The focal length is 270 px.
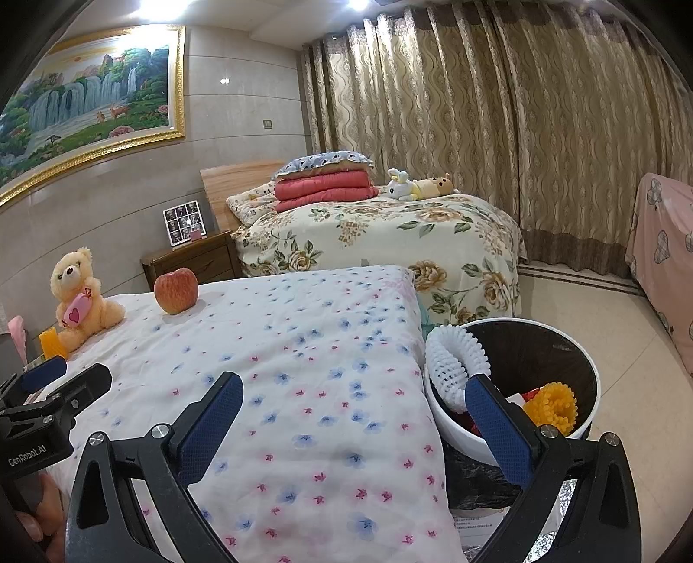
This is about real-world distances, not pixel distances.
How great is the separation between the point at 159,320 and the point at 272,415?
0.36 m

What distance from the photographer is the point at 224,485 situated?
13.6 cm

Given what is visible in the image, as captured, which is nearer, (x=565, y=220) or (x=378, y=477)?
(x=378, y=477)

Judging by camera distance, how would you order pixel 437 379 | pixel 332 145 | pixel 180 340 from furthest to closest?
pixel 332 145
pixel 180 340
pixel 437 379

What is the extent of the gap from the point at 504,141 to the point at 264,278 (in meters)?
1.88

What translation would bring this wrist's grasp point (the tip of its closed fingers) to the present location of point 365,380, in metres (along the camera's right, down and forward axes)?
(0.011, 0.038, 0.103)

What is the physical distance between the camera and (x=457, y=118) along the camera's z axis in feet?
4.94

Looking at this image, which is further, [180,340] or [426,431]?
[180,340]

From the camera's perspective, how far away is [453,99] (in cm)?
144.1

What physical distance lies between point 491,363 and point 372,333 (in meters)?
0.18

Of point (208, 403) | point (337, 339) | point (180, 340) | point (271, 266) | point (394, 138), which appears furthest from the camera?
point (394, 138)

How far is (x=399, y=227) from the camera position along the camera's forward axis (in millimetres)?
963

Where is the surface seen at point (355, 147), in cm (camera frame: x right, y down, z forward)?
(2.6, -129.5, 205.7)

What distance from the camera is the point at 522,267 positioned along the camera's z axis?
1552mm

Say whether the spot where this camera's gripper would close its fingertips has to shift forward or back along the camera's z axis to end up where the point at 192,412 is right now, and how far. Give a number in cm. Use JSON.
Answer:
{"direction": "back", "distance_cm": 5.8}

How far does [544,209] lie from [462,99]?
990 mm

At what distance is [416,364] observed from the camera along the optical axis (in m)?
0.25

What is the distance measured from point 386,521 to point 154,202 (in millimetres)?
1878

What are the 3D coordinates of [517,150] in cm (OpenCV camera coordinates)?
(115.1, -102.7, 138.7)

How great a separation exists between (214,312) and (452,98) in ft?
6.69

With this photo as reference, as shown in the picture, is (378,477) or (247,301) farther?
(247,301)

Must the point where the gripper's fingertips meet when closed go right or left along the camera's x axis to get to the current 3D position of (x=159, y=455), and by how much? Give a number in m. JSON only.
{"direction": "left", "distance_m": 0.052}

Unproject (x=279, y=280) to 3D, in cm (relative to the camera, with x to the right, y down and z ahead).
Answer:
(-13.6, -3.1, 48.7)

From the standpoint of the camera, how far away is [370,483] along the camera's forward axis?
0.14 meters

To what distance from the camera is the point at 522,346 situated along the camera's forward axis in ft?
0.98

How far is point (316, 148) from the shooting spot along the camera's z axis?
223.3 cm

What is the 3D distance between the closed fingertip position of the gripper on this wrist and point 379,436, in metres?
0.08
